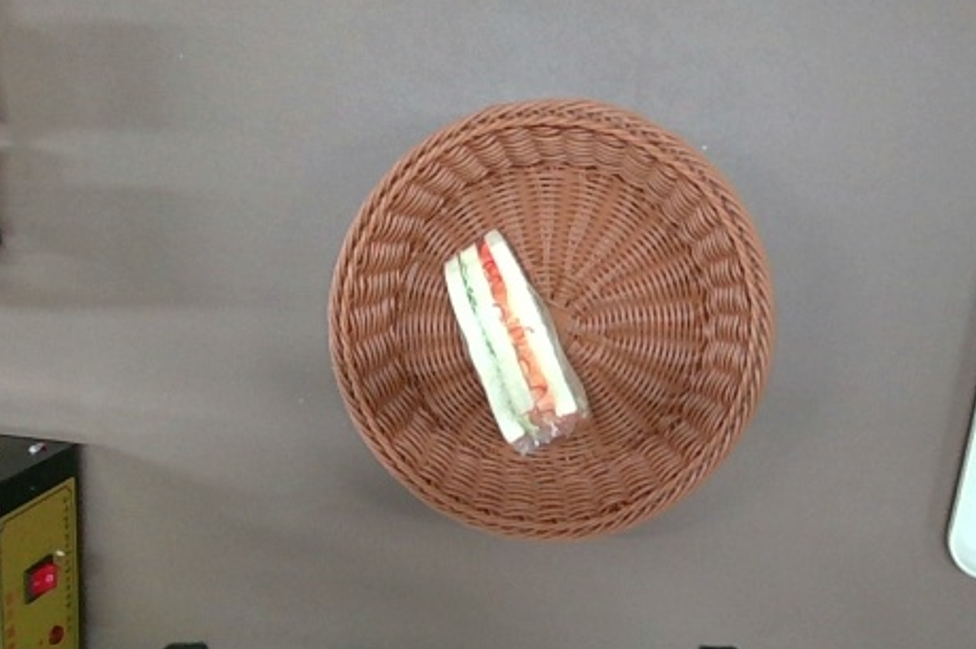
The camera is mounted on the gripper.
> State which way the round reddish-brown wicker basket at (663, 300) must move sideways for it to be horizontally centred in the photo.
Left
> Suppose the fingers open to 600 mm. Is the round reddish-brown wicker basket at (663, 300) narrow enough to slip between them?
Yep
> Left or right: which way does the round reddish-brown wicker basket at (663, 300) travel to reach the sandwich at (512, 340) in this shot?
Left
